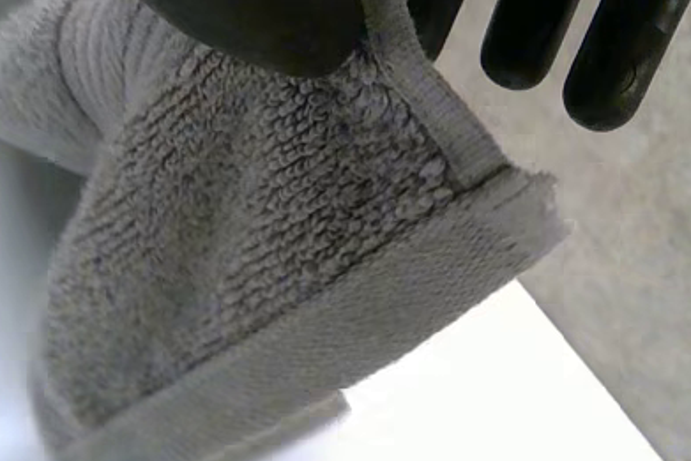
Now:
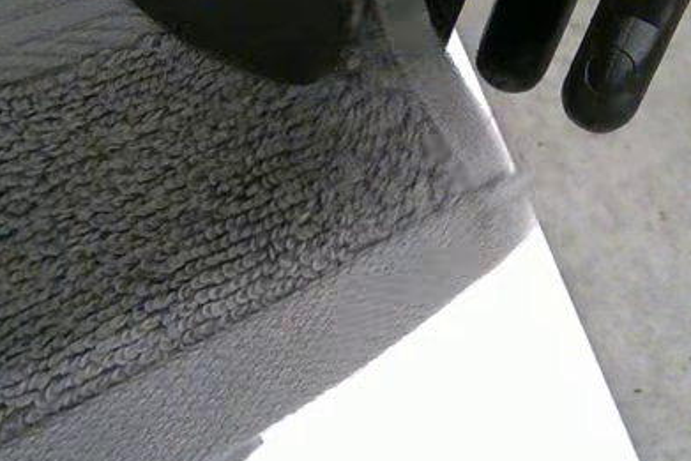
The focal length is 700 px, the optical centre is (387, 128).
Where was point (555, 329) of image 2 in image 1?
[542, 347]
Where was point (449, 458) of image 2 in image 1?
[480, 454]
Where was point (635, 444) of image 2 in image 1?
[629, 414]
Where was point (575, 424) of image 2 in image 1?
[573, 412]
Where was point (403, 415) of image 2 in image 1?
[442, 434]
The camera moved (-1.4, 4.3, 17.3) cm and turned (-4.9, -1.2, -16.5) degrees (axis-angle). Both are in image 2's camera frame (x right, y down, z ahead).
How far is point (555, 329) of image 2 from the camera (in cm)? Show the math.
Same point in image 1: (542, 347)
Lens distortion: small
Corrected for the turn = (542, 347) rotated by (4.9, 1.2, 16.5) degrees = (494, 320)
Shift in x = 494 - 555 = -61 px
Pixels from centre = 494 - 387 = 107 px
Depth = (focal length * move right - pixels from centre * move ahead) / shift = (700 * (-1.4) - 107 * 17.3) / (-61) = (-980 - 1851.1) / (-61) = -2831.1 / (-61) = 46.4 cm
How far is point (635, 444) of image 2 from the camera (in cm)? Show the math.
Same point in image 1: (629, 414)
Lens distortion: small
Corrected for the turn = (629, 414) rotated by (4.9, 1.2, 16.5) degrees = (556, 405)
Shift in x = 556 - 635 = -79 px
Pixels from centre = 556 - 387 = 169 px
Depth = (focal length * move right - pixels from centre * move ahead) / shift = (700 * (-1.4) - 169 * 17.3) / (-79) = (-980 - 2923.7) / (-79) = -3903.7 / (-79) = 49.4 cm
